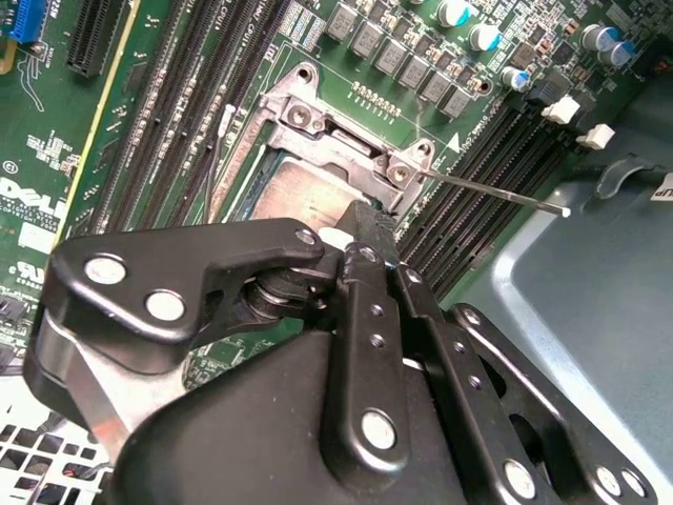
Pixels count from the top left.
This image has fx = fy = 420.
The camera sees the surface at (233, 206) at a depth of 6.9 in.
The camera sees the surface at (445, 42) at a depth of 5.9 in.
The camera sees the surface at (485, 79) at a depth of 6.2 in.
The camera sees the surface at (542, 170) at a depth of 6.9 in.
